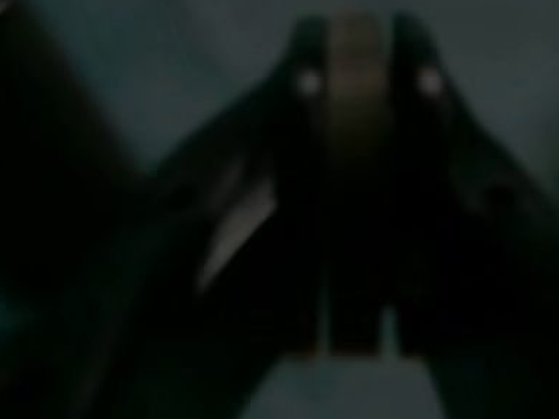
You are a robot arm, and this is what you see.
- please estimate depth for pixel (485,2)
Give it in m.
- ~0.218 m.
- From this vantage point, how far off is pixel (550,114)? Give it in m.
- ~0.217 m.
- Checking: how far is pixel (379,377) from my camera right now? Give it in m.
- ~0.213 m.
